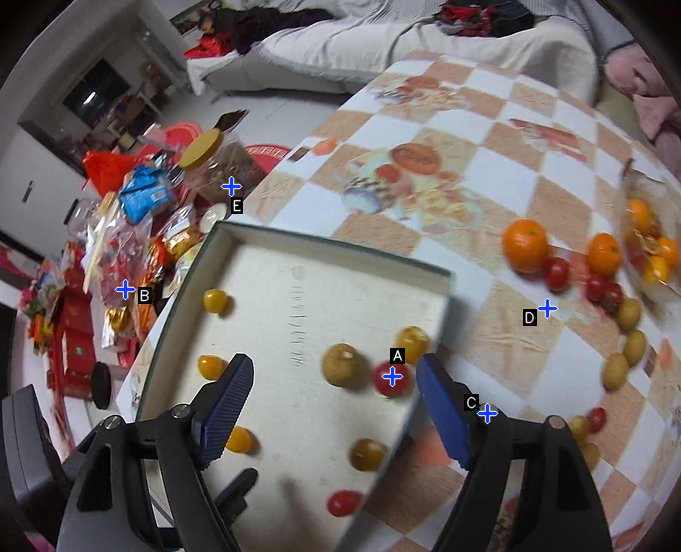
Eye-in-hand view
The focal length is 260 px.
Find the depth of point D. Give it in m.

0.142 m

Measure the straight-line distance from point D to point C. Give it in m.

0.135 m

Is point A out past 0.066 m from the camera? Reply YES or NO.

YES

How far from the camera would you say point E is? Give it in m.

0.475 m

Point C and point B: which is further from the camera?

point B

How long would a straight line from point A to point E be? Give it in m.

0.487 m

